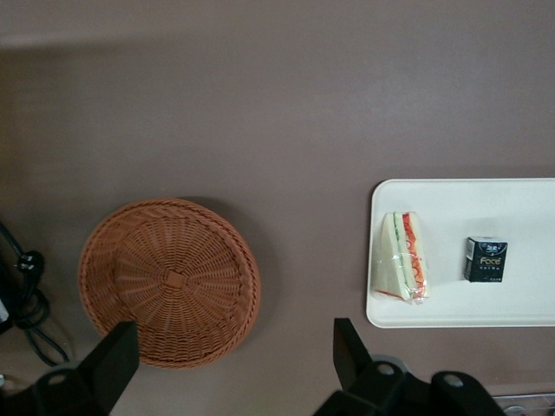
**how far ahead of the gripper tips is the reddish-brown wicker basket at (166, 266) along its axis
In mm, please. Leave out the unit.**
393

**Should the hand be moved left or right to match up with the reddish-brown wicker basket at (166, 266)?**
left

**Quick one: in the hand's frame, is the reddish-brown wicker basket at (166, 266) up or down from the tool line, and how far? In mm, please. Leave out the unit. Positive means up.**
-105

